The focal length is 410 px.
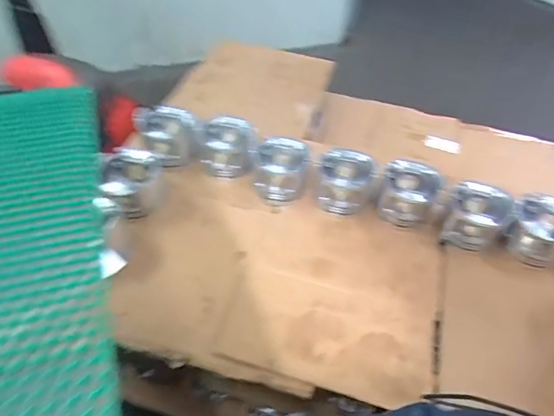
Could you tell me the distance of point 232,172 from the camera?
0.833m

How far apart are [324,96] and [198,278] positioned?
0.821 meters

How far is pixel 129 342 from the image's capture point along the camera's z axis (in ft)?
2.047

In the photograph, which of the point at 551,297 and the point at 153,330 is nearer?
the point at 153,330

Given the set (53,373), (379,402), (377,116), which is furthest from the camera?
(377,116)

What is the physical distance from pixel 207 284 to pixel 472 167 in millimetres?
982

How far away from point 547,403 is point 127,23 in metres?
1.905

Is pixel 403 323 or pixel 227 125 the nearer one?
pixel 403 323

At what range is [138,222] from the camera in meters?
0.735

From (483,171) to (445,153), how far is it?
0.173 meters

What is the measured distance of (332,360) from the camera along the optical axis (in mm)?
606

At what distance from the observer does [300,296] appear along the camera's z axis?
68.2cm

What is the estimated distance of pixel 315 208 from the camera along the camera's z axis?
2.676ft

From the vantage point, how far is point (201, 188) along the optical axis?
818 millimetres

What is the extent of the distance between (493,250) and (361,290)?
26.5 centimetres

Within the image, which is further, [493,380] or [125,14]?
[125,14]

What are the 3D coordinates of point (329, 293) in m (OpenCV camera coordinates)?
(0.088, 0.145, 0.694)

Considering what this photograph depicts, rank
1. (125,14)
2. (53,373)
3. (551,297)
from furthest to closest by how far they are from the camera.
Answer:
(125,14), (551,297), (53,373)

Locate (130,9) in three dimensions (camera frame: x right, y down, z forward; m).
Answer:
(-0.611, -0.823, 1.714)

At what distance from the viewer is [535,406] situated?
2.001 ft

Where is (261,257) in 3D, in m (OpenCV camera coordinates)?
(-0.029, 0.089, 0.733)

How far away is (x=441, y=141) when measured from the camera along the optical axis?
123.3 centimetres

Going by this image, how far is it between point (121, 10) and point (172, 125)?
3.790ft
